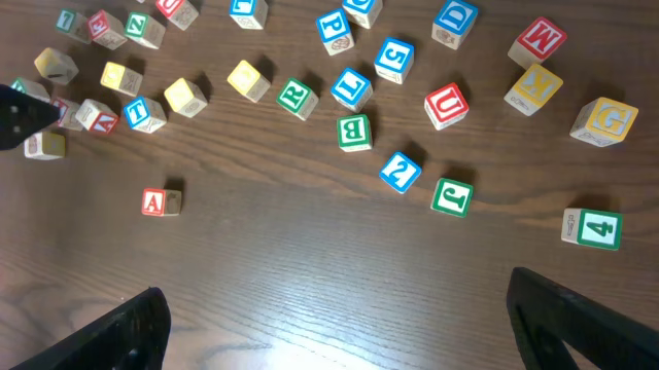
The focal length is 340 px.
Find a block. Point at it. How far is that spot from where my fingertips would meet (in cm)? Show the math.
Where the fingertips would meet: at (325, 305), depth ≈ 9.5 cm
Block: at (539, 41), depth ≈ 29.3 cm
Ahead = object depth − fingertip depth = 29.3 − 9.5 = 19.8 cm
Right of the fingertips ≈ 18.8 cm
Down from the fingertips ≈ -16.1 cm
Distance = √(ahead² + right² + down²) = √(19.8² + 18.8² + (-16.1)²) = 31.7 cm
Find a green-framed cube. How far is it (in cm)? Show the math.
Location: (454, 191)
Opposite edges: (435, 193), (470, 202)
Apparent size = √((470 − 435)² + (202 − 193)²) = 36 px
True size ≈ 3.1 cm
Distance from the camera = focal length × true size ÷ apparent size = 340 × 3.1 ÷ 36 = 29.3 cm
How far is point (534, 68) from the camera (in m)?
0.292
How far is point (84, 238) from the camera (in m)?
0.439
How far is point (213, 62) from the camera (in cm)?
40.9
